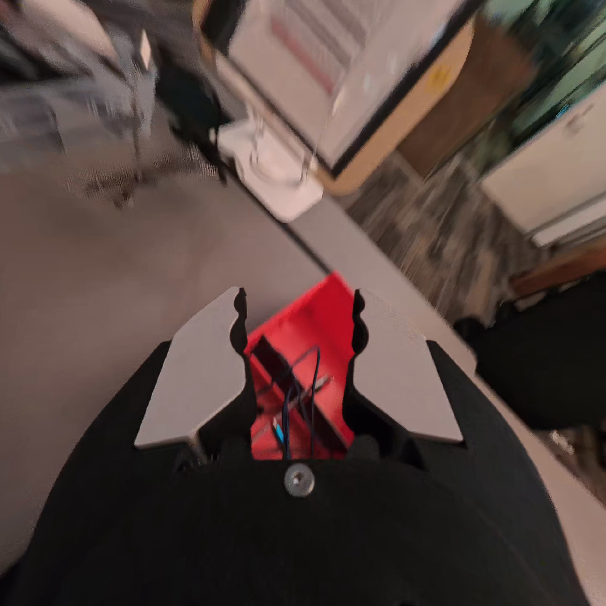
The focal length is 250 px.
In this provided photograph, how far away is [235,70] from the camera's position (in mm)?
370

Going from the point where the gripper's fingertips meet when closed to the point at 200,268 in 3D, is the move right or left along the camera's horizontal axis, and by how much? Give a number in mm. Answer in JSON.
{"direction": "left", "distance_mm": 158}

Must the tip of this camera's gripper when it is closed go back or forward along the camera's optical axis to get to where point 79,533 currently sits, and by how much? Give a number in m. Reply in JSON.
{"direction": "back", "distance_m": 0.099}

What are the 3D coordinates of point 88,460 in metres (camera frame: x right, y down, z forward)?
(-0.048, 0.035, 0.057)

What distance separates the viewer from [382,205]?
203.6 cm

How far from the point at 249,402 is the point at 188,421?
1.7 cm

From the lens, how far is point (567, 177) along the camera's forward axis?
9.272 ft

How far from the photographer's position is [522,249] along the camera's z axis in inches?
122.07

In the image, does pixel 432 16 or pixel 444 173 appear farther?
pixel 444 173

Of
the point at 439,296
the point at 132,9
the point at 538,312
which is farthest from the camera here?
the point at 439,296

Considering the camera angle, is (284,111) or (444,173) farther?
(444,173)

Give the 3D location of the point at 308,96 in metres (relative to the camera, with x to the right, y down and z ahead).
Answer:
(0.008, -0.289, 0.356)

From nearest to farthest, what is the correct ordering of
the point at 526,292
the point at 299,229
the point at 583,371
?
the point at 299,229, the point at 583,371, the point at 526,292

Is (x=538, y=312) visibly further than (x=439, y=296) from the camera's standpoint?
No

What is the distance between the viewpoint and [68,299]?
30.4cm

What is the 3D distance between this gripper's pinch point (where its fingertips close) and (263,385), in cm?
26.2

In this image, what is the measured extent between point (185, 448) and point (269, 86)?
0.462m

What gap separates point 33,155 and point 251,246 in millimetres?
299

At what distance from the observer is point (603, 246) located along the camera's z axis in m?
1.986

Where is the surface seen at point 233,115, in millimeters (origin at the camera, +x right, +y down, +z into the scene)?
(-151, -403, 548)

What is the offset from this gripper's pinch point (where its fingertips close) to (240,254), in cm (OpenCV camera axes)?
(-10.6, -7.7, 29.1)

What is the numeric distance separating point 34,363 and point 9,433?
2.63 inches

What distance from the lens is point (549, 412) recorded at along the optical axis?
0.785 m

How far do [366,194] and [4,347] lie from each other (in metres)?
2.110

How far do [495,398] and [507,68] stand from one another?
2.341m

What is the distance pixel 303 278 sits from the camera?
48.0 cm

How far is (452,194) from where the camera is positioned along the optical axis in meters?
2.768
